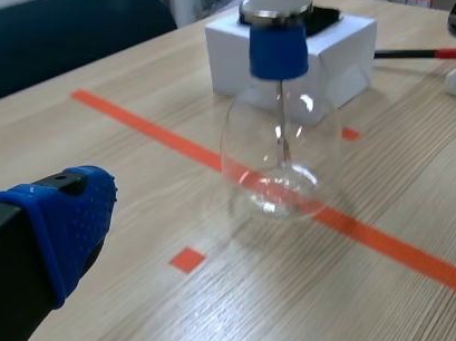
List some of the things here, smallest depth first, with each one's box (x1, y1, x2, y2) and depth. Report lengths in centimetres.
clear glass jar: [221, 76, 341, 220]; 30.1 cm
white box: [205, 13, 377, 108]; 44.4 cm

